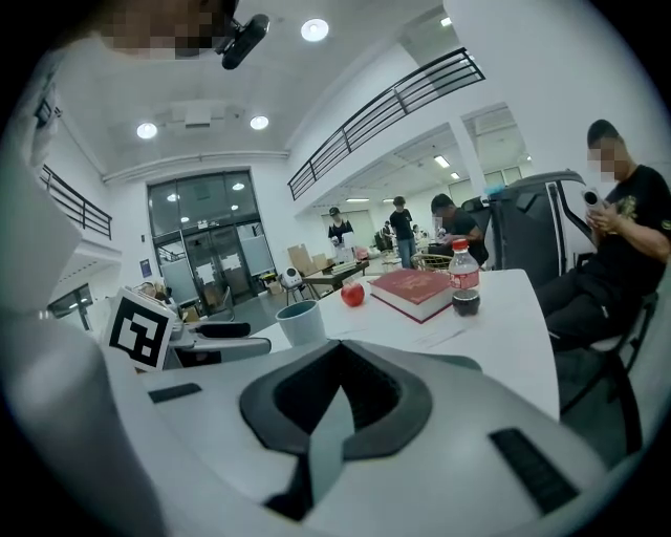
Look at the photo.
Of the spot at (x=241, y=295) and the spot at (x=458, y=282), the one nearer the lens is the spot at (x=458, y=282).
The spot at (x=216, y=206) appears at a camera distance of 13.9 feet.
The spot at (x=445, y=154) sits 10.3 feet from the camera.
Judging by eye, the spot at (x=307, y=233) is 19.7 feet from the camera.
The segment joining the spot at (x=307, y=233) and the spot at (x=216, y=206) has a length of 11.1 feet.
The distance between the lens and the spot at (x=387, y=200) is 21.7 feet.
The depth of the spot at (x=319, y=219) is 20.9 feet.
